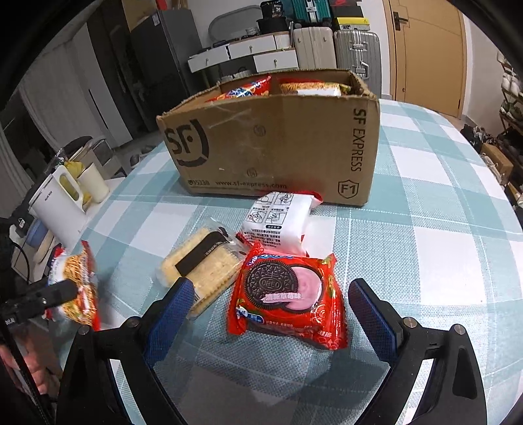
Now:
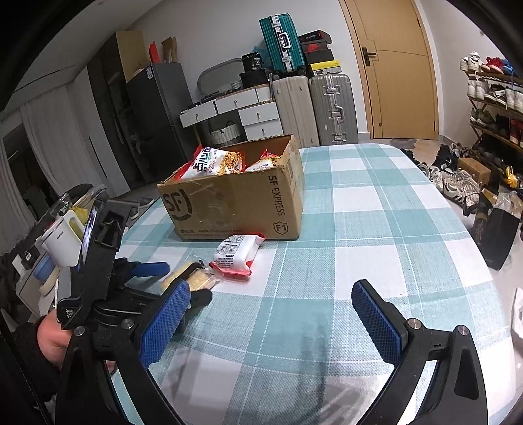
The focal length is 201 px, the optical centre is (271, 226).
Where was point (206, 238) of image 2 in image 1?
[226, 193]
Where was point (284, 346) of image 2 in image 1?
[360, 374]
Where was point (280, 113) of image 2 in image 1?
[300, 63]
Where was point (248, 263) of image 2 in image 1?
[302, 240]
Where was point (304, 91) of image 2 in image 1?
[328, 43]
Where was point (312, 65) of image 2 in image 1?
[339, 19]
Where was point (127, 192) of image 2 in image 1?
[129, 141]
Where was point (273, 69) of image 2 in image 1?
[294, 18]
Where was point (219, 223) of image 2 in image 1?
[251, 173]
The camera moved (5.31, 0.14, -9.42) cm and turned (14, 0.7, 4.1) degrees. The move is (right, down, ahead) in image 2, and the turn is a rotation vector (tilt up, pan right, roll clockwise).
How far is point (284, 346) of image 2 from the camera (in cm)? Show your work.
In image 1: (360, 374)
Lens distortion: too large to triangulate
Depth by eye ~ 16.5 cm
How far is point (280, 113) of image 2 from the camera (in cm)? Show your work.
In image 1: (300, 63)
Lens distortion: too large to triangulate
Depth by eye ~ 166.2 cm
